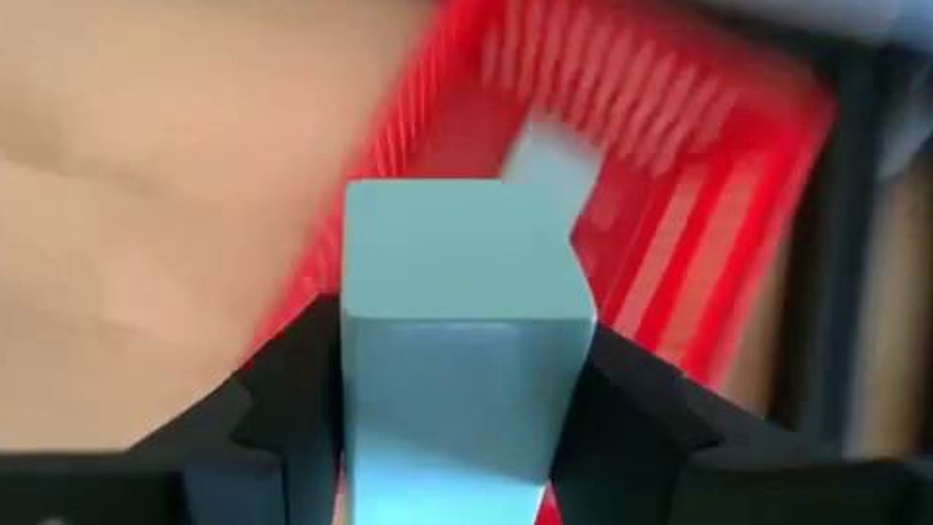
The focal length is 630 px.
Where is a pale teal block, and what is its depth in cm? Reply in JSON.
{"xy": [469, 310], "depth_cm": 7.6}
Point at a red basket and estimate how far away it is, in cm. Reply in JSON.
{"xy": [556, 47], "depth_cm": 19.9}
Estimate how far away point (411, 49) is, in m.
0.230
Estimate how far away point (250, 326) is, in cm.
21.4
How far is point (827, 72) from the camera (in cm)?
21.8
